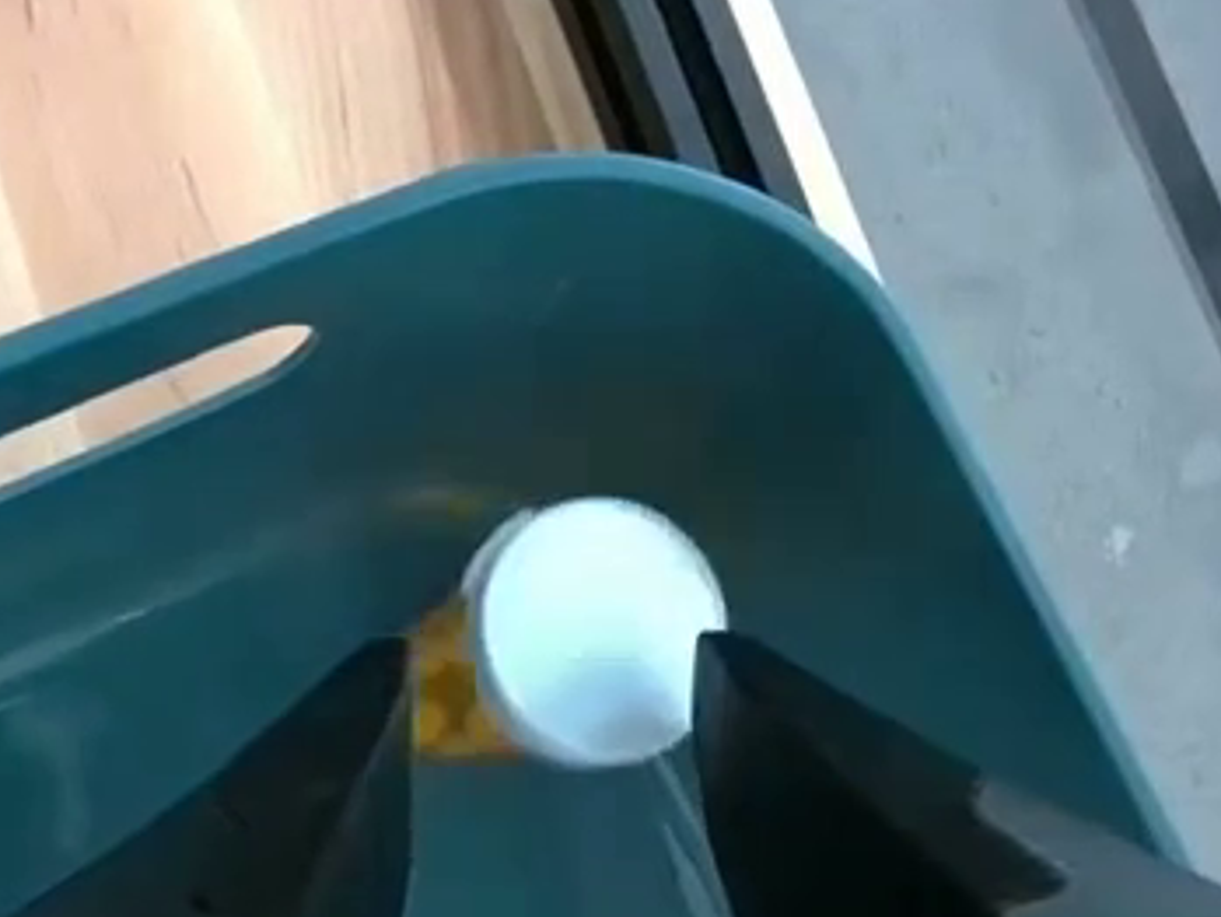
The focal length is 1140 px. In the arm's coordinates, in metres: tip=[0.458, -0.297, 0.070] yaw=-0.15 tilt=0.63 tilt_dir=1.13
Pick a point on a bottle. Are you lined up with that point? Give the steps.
Bottle: pixel (589, 628)
Where the gripper would land, going straight down: (579, 692)
Gap right in the picture ~ 0.001 m
Gap up in the picture ~ 0.006 m
Picture right, in the arm's axes = (cos(yaw), sin(yaw)) = (cos(-0.15), sin(-0.15)) = (0.989, -0.149)
Picture up, in the arm's axes = (-sin(yaw), cos(yaw)) = (0.149, 0.989)
Move = gap right * picture right + gap up * picture up = 0.001 * (0.989, -0.149) + 0.006 * (0.149, 0.989) = (0.002, 0.006) m
Target = tip + move = (0.458, -0.297) + (0.002, 0.006) = (0.460, -0.291) m
Distance to move = sqrt(0.002**2 + 0.006**2) = 0.006 m
Lined up (within 0.02 m)? 0.006 < 0.02, so yes
